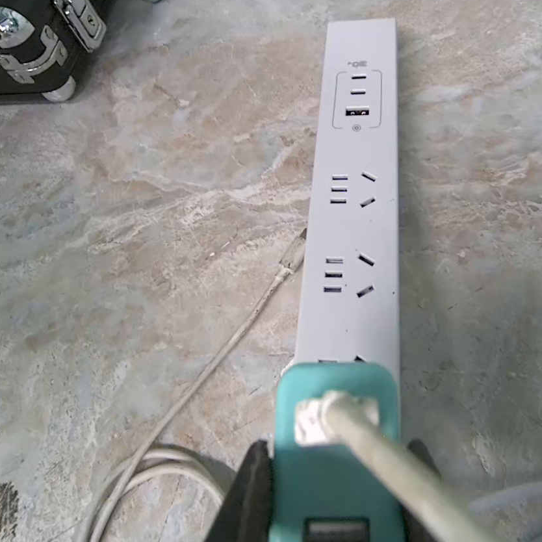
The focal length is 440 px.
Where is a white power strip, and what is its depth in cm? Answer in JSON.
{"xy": [347, 315], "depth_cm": 19.2}
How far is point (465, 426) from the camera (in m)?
0.19
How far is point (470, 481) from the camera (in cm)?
18.3
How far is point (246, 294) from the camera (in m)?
0.23
